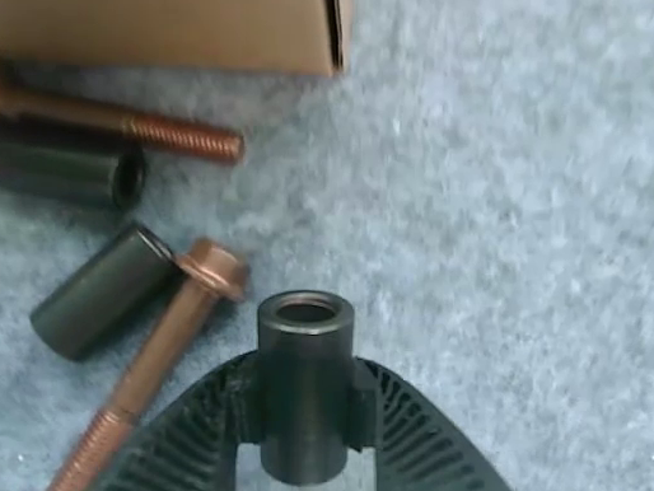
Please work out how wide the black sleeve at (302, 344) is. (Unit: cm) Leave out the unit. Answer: 1.7
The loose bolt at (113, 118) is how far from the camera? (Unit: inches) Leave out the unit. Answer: 5.9
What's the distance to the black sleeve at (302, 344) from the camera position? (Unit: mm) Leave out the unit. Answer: 104
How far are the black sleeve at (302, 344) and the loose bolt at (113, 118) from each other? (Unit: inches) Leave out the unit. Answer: 3.5
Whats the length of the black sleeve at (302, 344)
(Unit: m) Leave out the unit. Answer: 0.038
